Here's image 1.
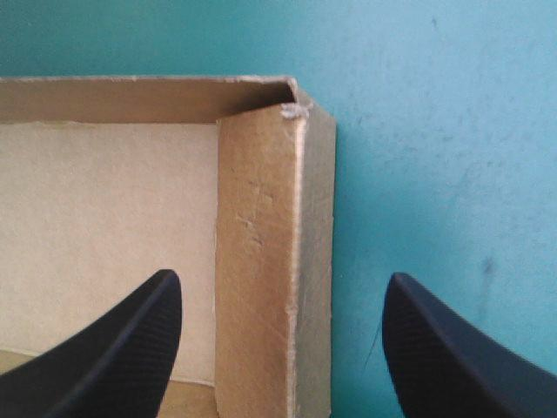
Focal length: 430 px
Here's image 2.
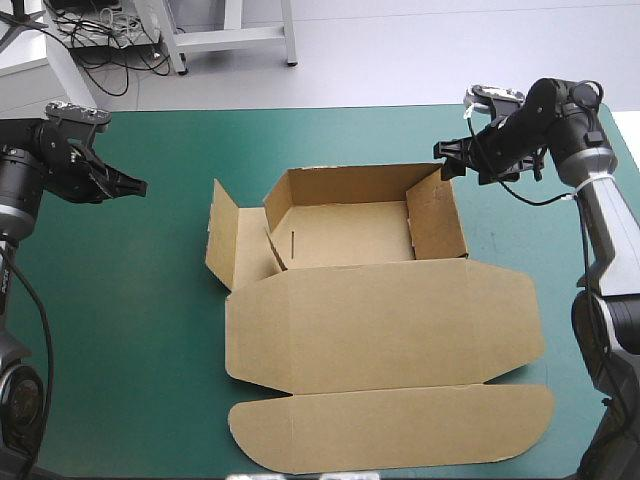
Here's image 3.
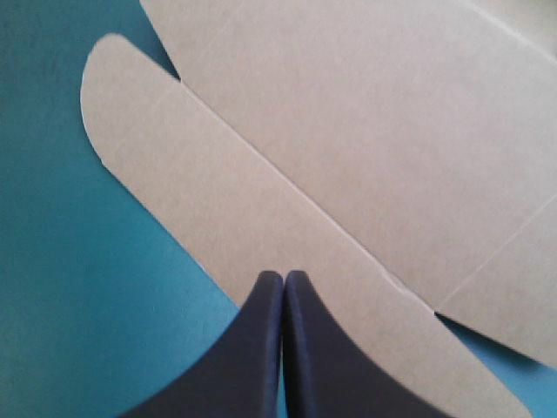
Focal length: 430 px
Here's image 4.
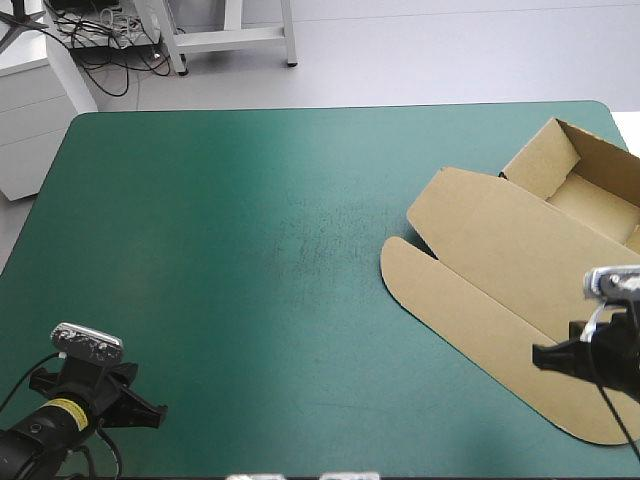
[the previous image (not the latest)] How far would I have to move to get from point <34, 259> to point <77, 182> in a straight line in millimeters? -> 69 millimeters
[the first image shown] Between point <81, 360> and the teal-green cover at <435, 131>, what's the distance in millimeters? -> 224 millimeters
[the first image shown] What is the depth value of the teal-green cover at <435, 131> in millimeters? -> 249 millimeters
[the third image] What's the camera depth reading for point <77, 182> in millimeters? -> 364 millimeters
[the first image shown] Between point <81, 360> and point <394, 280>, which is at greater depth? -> point <394, 280>
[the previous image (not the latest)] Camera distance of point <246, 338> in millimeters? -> 83 millimeters
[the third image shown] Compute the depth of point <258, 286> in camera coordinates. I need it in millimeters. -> 106 millimeters
